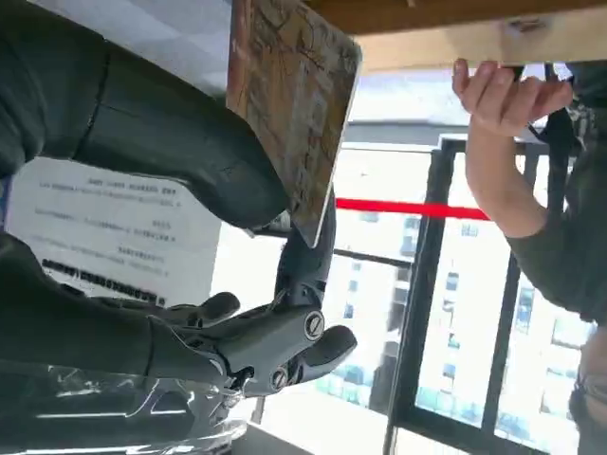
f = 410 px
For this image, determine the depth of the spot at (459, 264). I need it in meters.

3.28

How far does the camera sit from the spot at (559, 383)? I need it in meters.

2.97

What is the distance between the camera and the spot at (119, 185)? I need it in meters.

3.58

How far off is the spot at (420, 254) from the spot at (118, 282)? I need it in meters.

2.55

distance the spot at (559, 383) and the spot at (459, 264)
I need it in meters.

1.05

